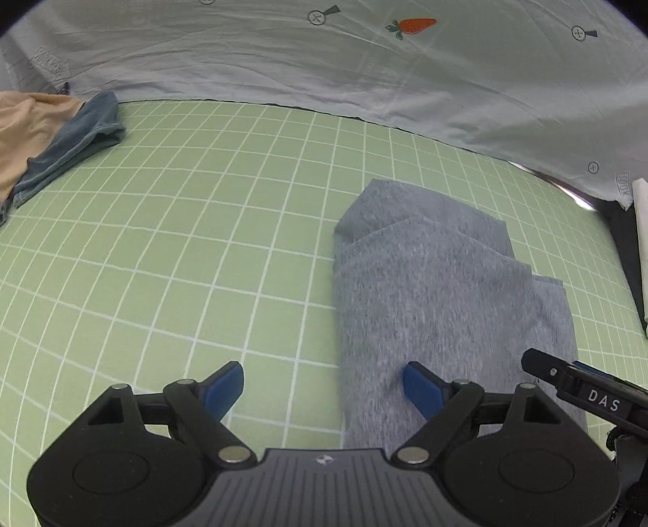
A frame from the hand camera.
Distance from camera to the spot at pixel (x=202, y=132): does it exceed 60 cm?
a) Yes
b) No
b)
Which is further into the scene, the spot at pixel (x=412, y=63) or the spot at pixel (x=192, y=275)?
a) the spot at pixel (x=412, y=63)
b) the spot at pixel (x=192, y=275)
a)
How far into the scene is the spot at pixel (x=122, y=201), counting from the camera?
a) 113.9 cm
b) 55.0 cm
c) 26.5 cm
c)
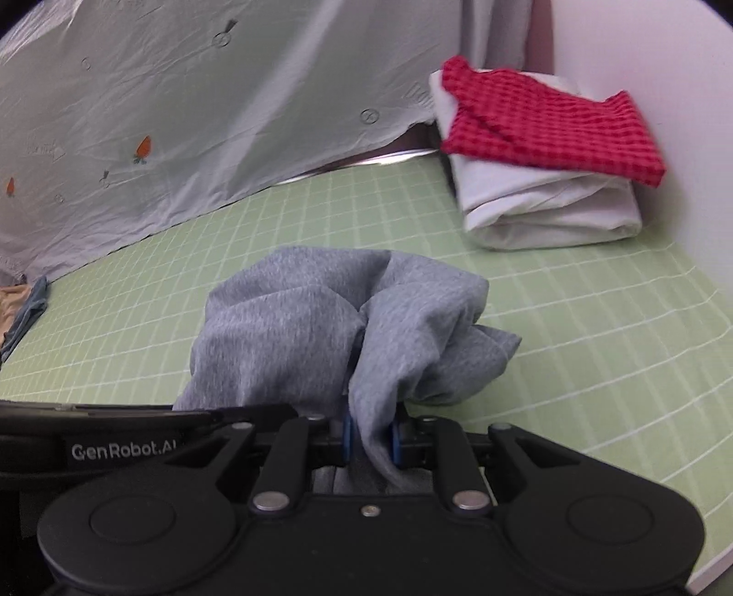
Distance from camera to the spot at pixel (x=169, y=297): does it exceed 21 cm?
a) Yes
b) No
a)
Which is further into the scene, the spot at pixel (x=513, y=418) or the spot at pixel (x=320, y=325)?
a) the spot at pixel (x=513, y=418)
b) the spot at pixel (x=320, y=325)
a)
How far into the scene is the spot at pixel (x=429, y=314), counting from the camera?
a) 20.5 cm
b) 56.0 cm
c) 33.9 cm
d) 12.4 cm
d)
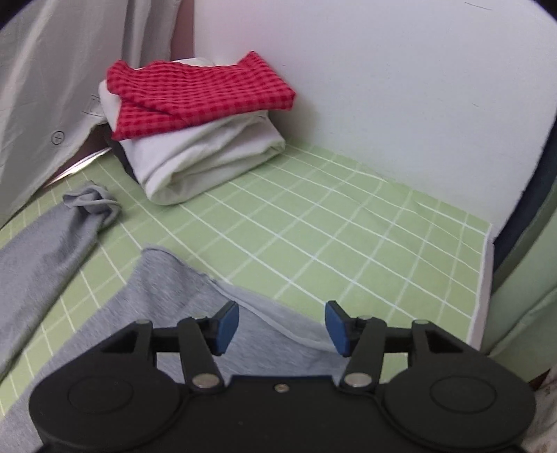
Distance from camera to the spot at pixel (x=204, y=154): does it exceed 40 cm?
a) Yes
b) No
b)
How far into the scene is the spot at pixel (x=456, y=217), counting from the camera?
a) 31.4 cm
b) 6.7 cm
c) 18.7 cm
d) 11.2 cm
a)
